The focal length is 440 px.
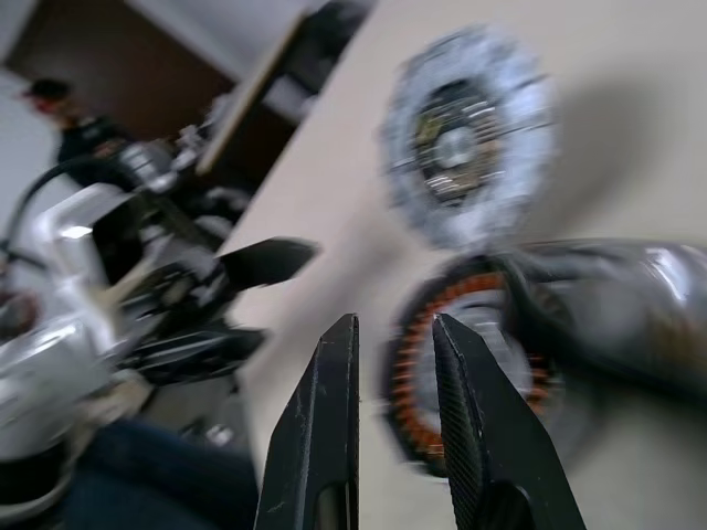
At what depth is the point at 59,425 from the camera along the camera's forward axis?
0.267 m

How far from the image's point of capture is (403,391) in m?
0.159

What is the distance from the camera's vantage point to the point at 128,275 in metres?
0.231

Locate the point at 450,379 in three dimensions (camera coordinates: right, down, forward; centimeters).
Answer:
(1.8, 2.2, 8.1)

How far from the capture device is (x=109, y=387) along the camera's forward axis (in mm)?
265

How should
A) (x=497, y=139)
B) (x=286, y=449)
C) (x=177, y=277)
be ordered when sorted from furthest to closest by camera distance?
(x=177, y=277) > (x=497, y=139) > (x=286, y=449)

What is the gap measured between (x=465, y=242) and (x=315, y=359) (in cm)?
10.1

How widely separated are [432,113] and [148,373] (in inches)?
6.77

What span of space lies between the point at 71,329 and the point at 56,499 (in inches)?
5.20

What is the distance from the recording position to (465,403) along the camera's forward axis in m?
0.071

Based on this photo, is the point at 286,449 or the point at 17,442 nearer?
the point at 286,449

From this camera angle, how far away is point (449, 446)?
7.8 centimetres

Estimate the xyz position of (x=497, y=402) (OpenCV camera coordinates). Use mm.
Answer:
(23, 22, 70)

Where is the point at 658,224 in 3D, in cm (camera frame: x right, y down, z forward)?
(10.6, -1.3, 15.1)

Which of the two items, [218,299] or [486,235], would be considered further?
[218,299]

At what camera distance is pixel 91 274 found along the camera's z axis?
0.213 meters

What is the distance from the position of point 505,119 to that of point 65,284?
215mm

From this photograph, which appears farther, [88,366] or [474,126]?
[88,366]

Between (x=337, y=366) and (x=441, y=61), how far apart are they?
13.7 cm

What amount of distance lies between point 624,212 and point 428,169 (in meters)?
0.075

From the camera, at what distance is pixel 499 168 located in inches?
5.96

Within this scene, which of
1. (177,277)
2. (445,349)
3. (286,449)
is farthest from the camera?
(177,277)

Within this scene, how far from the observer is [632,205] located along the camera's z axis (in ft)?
0.533
